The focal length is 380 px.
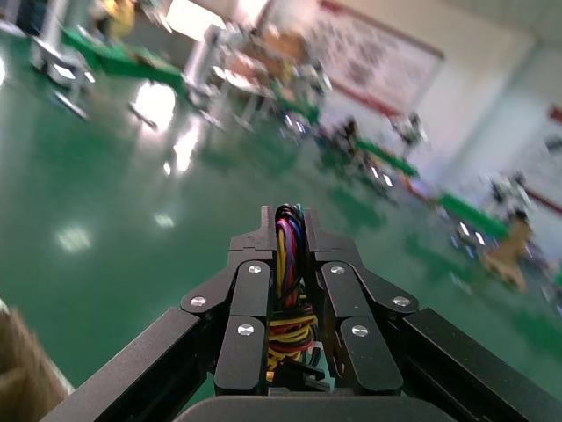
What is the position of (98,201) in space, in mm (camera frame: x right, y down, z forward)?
(-1247, -63, 2563)

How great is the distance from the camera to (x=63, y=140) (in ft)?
10.089

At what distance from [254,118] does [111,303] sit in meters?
5.497

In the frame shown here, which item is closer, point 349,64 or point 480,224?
point 480,224

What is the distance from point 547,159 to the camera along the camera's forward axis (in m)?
5.856

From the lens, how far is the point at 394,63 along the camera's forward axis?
679.9 centimetres

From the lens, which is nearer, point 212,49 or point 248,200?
point 248,200

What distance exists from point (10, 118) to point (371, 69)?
5822 millimetres

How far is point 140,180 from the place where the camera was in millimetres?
3060

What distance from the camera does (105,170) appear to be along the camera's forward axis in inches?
116.06

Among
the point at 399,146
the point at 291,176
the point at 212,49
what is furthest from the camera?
the point at 399,146

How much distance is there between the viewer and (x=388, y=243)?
4217 millimetres

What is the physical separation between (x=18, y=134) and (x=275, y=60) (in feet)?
19.372

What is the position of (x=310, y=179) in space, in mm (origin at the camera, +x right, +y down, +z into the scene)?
(380, -408, 5068)

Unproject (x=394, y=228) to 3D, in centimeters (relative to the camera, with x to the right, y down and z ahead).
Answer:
(139.2, 21.2, 477.3)

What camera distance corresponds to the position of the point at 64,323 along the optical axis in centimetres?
165.8

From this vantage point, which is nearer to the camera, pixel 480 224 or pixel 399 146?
pixel 480 224

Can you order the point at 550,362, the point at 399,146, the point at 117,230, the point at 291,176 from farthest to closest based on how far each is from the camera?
the point at 399,146 > the point at 291,176 > the point at 550,362 > the point at 117,230

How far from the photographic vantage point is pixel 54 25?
3.956m

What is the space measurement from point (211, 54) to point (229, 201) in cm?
354.8

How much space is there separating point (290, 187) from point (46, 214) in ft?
8.942

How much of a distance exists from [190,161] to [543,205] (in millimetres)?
5280

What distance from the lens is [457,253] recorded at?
4909 millimetres
